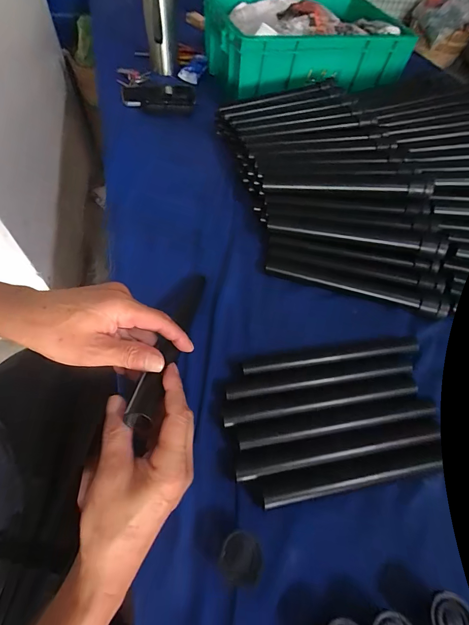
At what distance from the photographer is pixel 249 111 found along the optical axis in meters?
0.576

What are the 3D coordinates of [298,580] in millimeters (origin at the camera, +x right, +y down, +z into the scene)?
(54, 225, 263)

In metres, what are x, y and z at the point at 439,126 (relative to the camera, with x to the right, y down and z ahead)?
(0.358, -0.326, 0.546)

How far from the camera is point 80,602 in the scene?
209mm

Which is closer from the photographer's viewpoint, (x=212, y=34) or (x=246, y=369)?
(x=246, y=369)

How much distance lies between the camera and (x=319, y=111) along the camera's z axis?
571mm

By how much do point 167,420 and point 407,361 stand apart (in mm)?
288

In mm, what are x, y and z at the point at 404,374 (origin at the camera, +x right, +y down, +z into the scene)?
(196, 71, 361)

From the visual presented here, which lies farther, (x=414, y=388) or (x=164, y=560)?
(x=414, y=388)

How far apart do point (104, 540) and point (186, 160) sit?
61.1 centimetres

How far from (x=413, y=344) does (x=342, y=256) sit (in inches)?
6.10

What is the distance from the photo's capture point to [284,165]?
1.670 ft

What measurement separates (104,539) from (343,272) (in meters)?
0.396

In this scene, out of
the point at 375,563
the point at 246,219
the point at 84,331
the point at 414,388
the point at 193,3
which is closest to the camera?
the point at 84,331

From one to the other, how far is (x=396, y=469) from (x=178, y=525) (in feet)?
0.695

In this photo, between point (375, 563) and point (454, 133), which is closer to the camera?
point (375, 563)

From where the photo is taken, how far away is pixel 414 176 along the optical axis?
1.542 ft

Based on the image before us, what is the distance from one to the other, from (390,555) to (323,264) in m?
0.333

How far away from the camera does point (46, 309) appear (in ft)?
0.831

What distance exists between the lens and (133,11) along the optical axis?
0.955 m

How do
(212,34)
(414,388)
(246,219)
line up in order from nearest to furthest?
1. (414,388)
2. (246,219)
3. (212,34)

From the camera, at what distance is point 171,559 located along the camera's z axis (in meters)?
0.270

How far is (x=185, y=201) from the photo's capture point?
547mm
